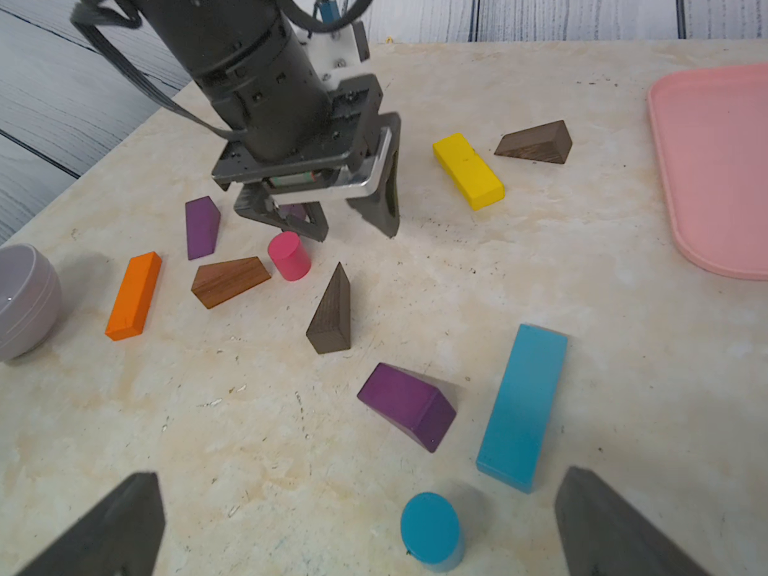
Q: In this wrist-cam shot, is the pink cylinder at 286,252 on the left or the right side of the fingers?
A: Left!
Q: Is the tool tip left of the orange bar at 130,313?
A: nope
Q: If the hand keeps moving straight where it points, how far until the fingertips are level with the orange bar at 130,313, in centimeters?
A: Roughly 25.0 cm ahead of the tips.
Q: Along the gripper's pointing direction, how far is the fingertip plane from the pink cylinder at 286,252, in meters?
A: 0.251 m along the approach axis.
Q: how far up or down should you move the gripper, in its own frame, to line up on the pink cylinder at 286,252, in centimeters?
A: Shift 7.8 cm down.
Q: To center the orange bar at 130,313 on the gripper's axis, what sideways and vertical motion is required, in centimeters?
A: You'd move 21.7 cm left and 13.7 cm down.
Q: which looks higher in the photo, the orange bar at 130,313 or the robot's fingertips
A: The orange bar at 130,313 is higher in the photo.
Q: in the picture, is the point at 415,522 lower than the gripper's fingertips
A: Yep.
